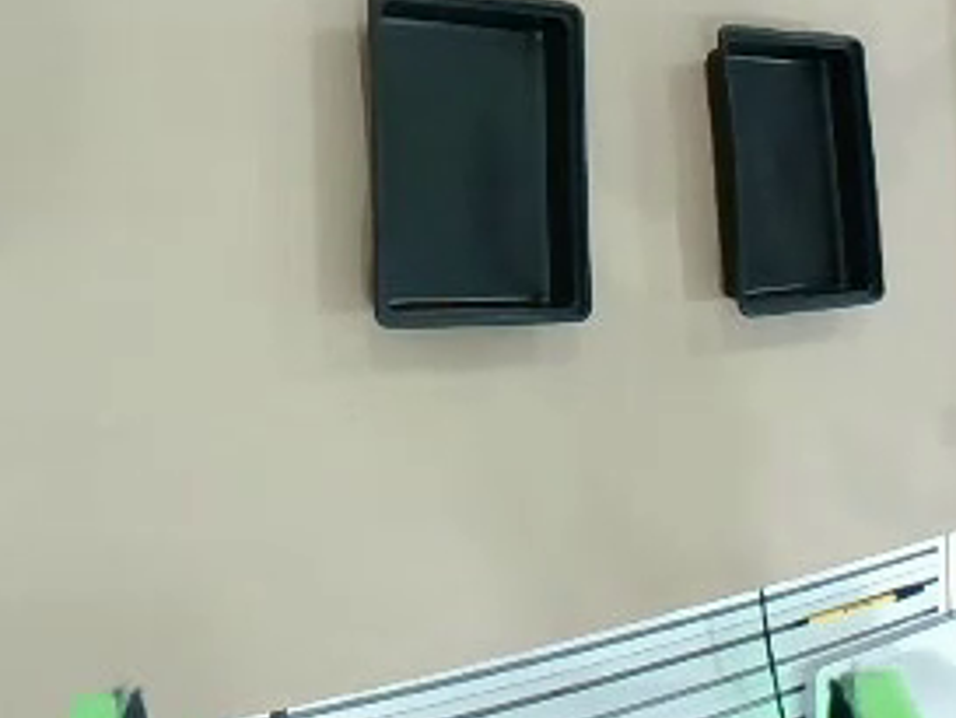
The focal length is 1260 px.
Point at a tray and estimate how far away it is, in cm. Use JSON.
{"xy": [470, 71], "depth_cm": 72.7}
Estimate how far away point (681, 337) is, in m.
0.809
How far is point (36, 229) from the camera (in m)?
0.601
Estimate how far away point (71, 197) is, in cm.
61.1
